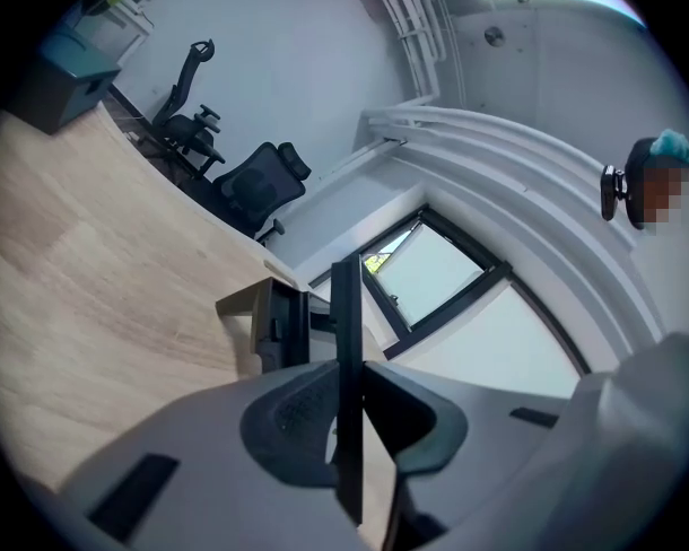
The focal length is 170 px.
Comparing the spot at (x=223, y=236) and the spot at (x=444, y=293), the more distant object is the spot at (x=444, y=293).
The spot at (x=410, y=235) appears at a camera distance of 1.55 meters.
In this photo, of the spot at (x=329, y=210) and the spot at (x=490, y=285), the more distant one is the spot at (x=329, y=210).
The distance between the lens and the spot at (x=502, y=241) is 0.84 meters.
The range from the camera to the spot at (x=427, y=220) is 1.37 meters.
